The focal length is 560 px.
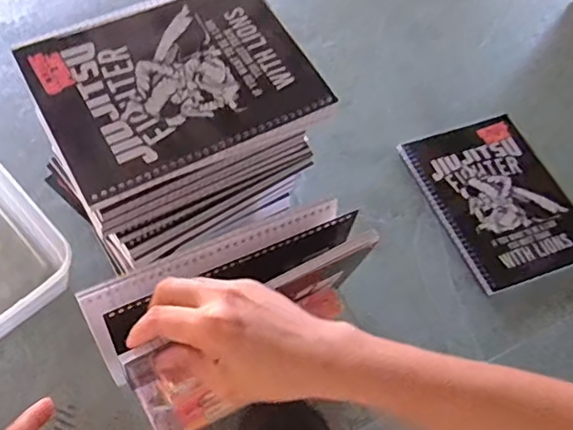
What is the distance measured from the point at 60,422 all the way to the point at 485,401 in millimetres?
271

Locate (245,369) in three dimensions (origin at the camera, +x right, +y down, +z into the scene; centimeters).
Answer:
(-2.4, 9.0, 31.9)

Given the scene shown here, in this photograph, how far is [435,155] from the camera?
685 mm

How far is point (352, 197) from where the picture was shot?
62.4cm

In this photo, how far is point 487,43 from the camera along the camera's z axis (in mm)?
799

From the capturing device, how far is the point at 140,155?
37.6 centimetres

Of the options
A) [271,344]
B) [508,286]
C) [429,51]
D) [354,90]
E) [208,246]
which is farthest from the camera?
[429,51]

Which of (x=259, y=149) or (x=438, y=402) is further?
(x=259, y=149)

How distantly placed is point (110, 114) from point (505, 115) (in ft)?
1.700

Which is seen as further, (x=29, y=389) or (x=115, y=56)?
(x=29, y=389)

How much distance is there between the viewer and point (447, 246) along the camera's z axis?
0.624 m

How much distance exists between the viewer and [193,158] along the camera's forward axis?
382 mm

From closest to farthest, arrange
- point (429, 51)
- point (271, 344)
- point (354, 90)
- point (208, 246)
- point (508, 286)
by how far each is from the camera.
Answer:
point (271, 344) < point (208, 246) < point (508, 286) < point (354, 90) < point (429, 51)

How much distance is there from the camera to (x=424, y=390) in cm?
34.0

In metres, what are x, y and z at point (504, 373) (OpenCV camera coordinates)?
(0.137, 0.102, 0.371)

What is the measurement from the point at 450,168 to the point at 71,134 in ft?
1.478

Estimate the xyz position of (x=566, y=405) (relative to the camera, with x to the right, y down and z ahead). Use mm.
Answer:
(171, 118, 364)

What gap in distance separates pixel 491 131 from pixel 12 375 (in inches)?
23.46

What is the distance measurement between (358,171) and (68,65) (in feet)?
1.126

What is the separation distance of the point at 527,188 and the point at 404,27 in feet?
0.911

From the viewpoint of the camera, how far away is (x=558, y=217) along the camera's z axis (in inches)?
26.27

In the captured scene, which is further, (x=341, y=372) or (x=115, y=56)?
(x=115, y=56)

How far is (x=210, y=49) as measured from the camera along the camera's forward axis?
0.433 m
